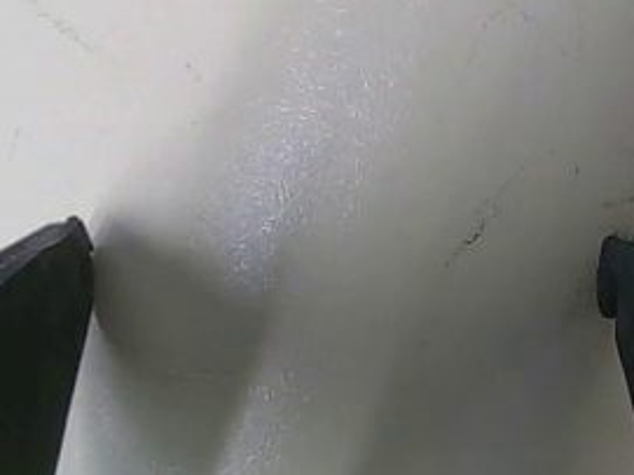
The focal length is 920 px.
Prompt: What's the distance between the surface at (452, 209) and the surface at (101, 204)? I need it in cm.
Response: ~6.3 cm

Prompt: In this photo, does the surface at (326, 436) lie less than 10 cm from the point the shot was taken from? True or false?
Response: false

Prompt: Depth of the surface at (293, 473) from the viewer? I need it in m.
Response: ~0.147 m

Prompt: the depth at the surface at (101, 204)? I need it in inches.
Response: ~6.4 in

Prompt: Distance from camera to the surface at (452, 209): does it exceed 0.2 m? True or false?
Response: false

